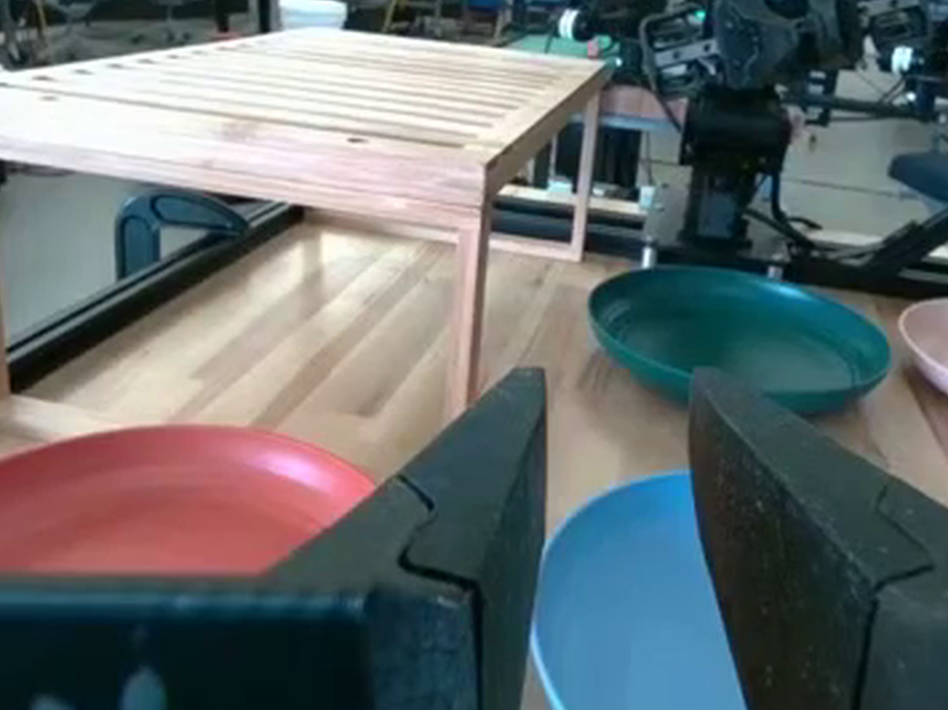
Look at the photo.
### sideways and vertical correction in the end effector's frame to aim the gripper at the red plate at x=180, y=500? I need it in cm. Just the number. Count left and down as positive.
[+17.1, +17.0]

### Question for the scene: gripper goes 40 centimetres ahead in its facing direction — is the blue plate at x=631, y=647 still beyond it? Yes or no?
No.

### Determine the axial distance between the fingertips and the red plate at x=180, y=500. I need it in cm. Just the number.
21.8

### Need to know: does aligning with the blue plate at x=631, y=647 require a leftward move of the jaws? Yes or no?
No.

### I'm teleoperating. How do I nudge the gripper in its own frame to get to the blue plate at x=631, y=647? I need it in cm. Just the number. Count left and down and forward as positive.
[-1.9, +19.0, +15.6]

